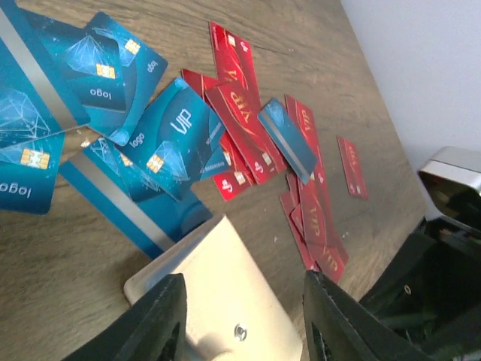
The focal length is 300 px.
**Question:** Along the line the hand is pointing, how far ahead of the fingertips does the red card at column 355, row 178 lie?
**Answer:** 29.3 cm

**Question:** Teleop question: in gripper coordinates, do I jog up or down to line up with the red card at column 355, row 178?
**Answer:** Down

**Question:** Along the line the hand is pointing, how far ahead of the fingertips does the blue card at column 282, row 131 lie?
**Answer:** 22.4 cm

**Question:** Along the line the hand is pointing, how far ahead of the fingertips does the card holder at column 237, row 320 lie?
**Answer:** 4.5 cm

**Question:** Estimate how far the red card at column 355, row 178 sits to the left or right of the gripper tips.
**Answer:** Right 15.1 cm

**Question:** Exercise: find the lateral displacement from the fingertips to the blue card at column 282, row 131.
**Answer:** Right 3.9 cm

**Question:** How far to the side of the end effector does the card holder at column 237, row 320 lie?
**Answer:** Left 0.4 cm

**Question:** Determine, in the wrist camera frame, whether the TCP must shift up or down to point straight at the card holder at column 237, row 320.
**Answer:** Down

